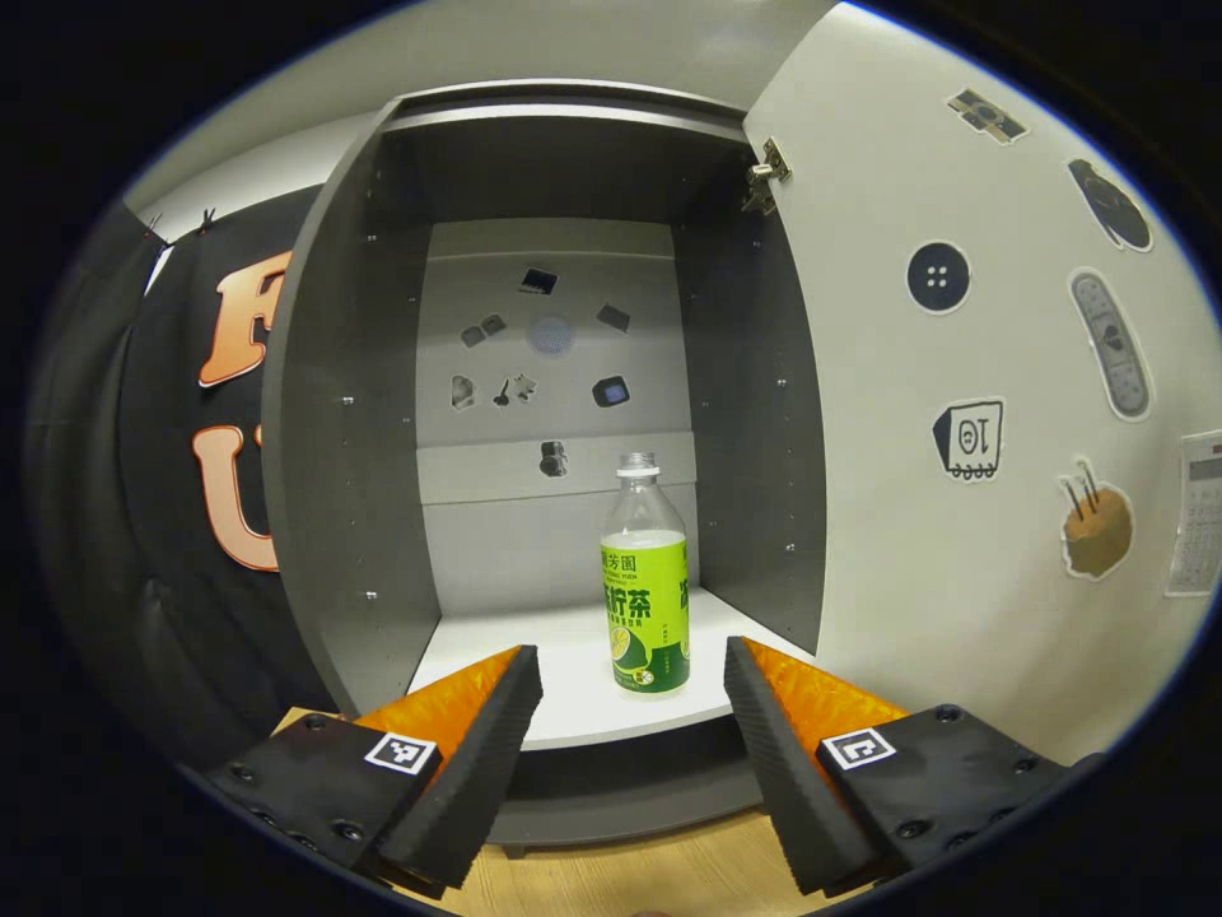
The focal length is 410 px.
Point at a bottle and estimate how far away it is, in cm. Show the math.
Position in the image: (646, 533)
Edge pixels: (603, 575), (686, 571)
Size in the image = sqrt((686 - 603)^2 + (575 - 571)^2) = 83 px
True size: about 5.6 cm
Distance from the camera = focal length * true size / size in the image = 410 * 5.6 / 83 = 27.7 cm
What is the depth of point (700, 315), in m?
0.481
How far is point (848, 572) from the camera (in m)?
0.252
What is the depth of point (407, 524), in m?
0.386
